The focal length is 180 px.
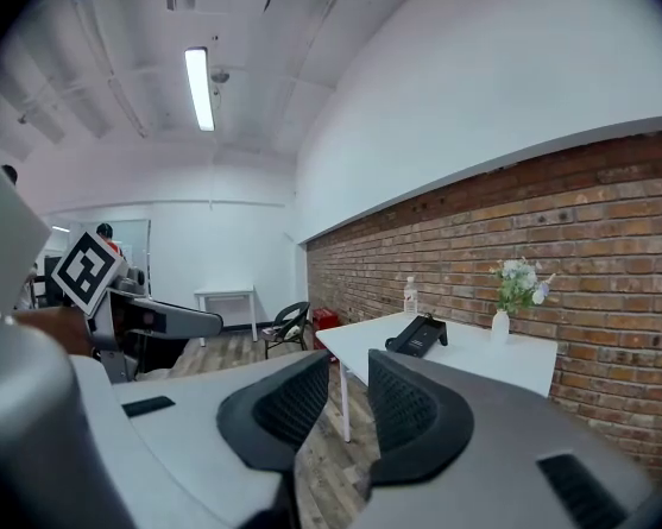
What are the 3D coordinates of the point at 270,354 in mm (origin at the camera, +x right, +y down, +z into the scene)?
(-748, 1099, 2024)

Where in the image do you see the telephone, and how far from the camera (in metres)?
[416,335], 0.540 metres

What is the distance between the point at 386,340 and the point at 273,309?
2.752m

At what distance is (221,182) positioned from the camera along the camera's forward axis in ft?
9.053

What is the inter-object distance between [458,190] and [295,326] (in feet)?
5.570

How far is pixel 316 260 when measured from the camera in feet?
8.683

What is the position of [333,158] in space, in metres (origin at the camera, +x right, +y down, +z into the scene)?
(0.013, -1.094, 1.697)

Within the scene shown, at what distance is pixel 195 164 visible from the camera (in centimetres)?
256.9

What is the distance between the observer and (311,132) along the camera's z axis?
93.04 inches

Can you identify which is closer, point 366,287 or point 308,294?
point 366,287

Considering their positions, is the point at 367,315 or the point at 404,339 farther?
the point at 367,315

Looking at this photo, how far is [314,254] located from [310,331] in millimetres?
1183

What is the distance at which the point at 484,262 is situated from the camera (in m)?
0.630

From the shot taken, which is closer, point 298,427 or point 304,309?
point 298,427

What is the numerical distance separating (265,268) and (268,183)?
60.38 inches

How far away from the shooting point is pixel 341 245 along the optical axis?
1.894m

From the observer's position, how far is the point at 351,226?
5.581 ft

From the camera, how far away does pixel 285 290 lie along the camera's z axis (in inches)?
123.65
